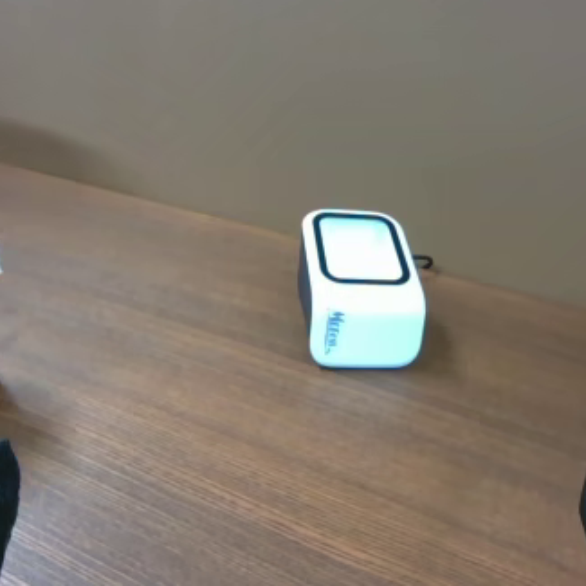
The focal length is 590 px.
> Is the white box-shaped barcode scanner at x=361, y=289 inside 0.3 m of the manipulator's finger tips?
No.
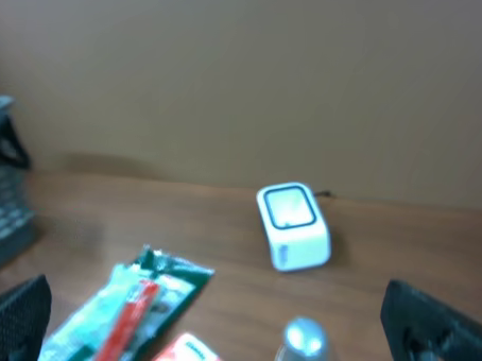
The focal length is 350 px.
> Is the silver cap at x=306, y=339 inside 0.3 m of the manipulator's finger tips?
Yes.
